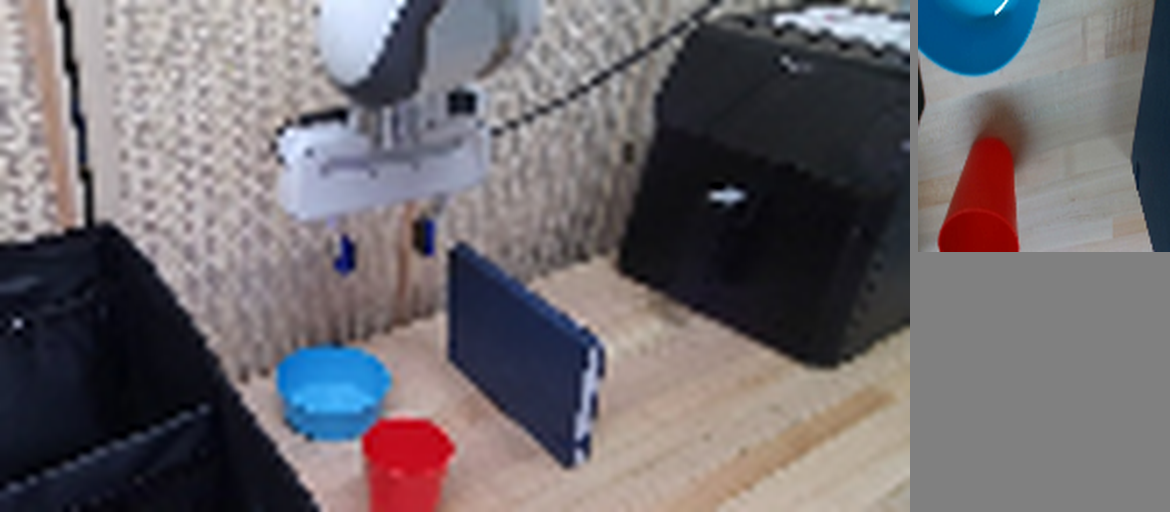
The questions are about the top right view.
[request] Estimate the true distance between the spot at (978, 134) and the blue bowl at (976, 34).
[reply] 8.6 cm
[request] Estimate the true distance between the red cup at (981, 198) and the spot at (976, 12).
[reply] 11.3 cm
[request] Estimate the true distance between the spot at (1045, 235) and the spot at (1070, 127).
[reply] 13.3 cm
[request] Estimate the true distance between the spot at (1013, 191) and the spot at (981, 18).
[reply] 11.8 cm
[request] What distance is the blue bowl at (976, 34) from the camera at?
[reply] 19.6 cm
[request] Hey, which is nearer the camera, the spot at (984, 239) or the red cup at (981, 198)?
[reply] the red cup at (981, 198)
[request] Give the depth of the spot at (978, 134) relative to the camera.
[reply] 25.3 cm
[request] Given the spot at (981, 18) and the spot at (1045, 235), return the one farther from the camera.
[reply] the spot at (1045, 235)
